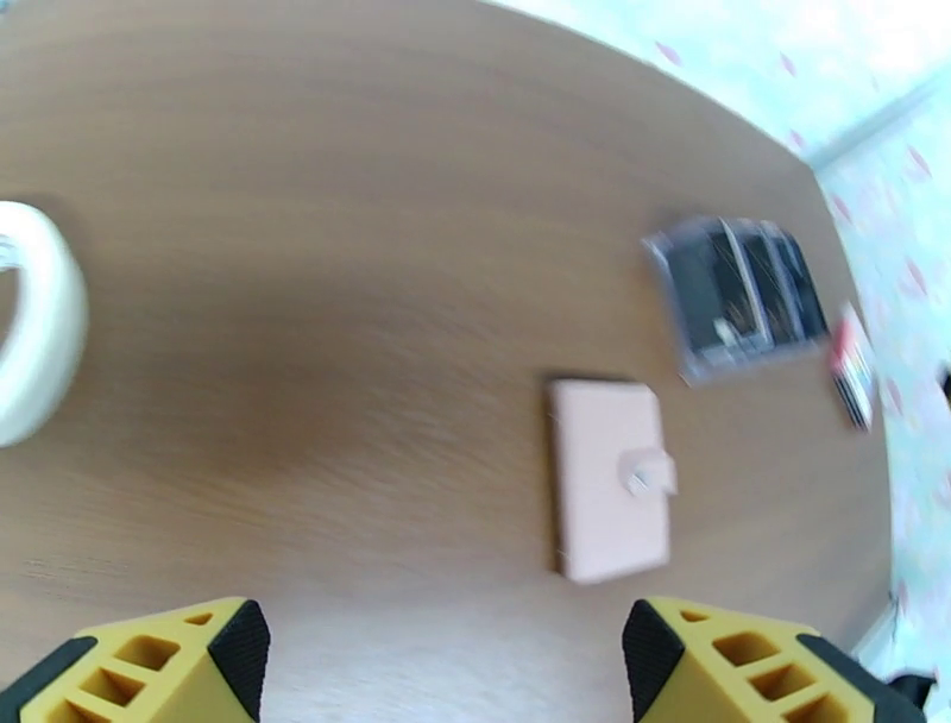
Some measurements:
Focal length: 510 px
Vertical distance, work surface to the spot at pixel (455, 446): 0 millimetres
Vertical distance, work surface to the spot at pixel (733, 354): 33 millimetres
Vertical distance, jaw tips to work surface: 138 millimetres
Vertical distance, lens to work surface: 231 millimetres
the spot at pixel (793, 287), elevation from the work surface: 64 millimetres
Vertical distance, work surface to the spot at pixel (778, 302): 62 millimetres
